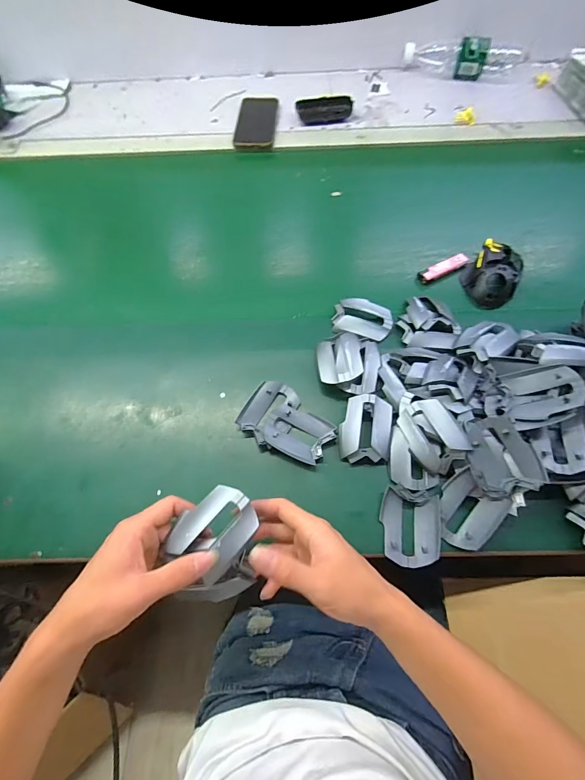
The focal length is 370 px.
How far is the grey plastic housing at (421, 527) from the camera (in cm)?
39.7
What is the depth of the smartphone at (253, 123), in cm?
72.4
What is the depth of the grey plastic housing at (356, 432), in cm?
44.1
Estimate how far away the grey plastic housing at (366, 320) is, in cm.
50.1
